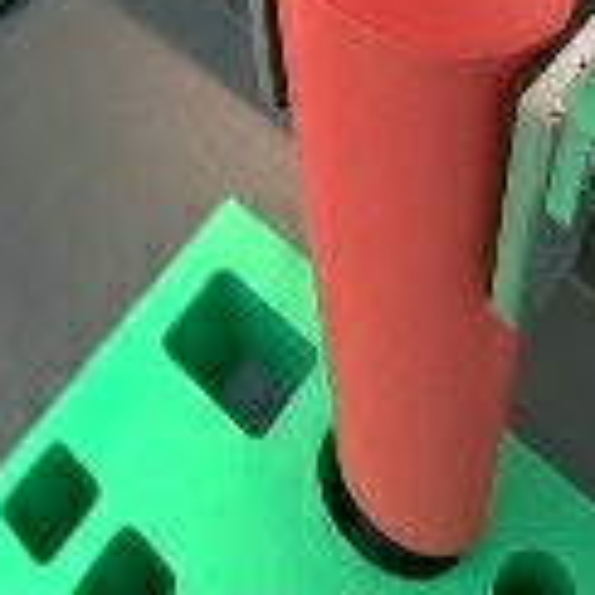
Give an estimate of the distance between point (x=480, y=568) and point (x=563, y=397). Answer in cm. 9.8cm
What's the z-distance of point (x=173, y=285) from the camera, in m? 0.304m
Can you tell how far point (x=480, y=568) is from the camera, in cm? 23.6cm
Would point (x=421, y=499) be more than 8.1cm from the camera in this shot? Yes
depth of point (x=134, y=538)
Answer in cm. 26.7cm
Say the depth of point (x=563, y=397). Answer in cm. 31.1cm
